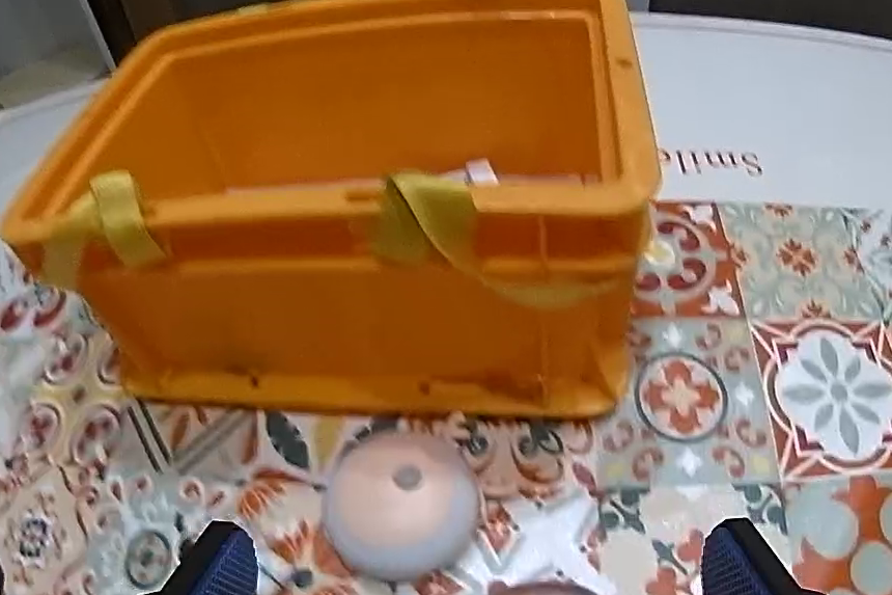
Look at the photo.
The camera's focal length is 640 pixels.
From the image, the width of the pale round puck at (402, 497) is estimated at seven centimetres.
The camera depth at the pale round puck at (402, 497) is twenty-seven centimetres.
